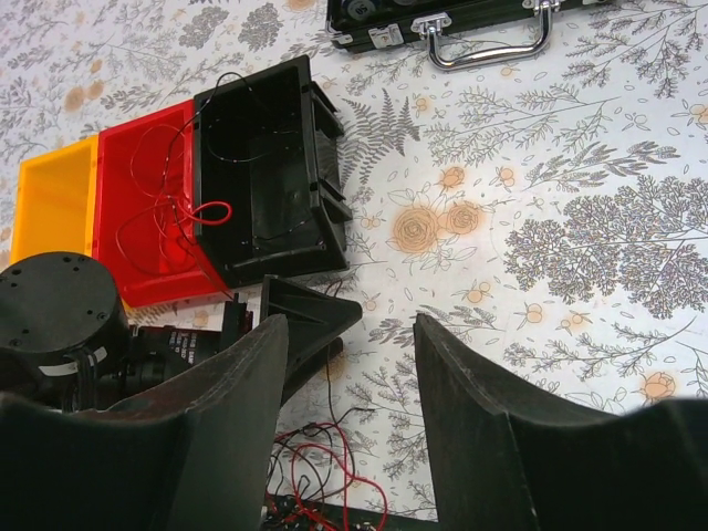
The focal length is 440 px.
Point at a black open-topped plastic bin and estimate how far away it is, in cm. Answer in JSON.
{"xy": [267, 133], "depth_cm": 44.6}
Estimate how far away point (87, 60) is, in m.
0.61
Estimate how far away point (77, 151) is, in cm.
45.5
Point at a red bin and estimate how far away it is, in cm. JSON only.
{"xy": [146, 243], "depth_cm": 46.3}
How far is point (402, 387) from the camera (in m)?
0.36
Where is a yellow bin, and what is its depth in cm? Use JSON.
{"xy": [58, 181], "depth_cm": 50.0}
